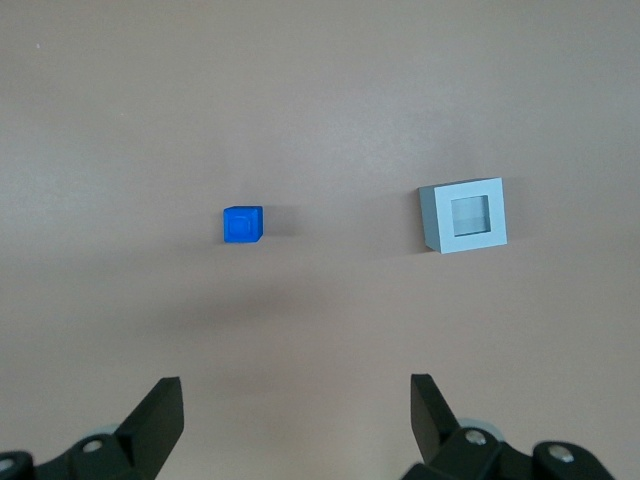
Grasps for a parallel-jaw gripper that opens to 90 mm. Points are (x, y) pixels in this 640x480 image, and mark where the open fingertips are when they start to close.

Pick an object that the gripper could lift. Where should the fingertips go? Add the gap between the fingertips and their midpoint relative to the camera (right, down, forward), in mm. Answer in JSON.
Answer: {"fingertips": [[220, 223], [267, 224]], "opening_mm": 66, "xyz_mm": [-112, -23, 537]}

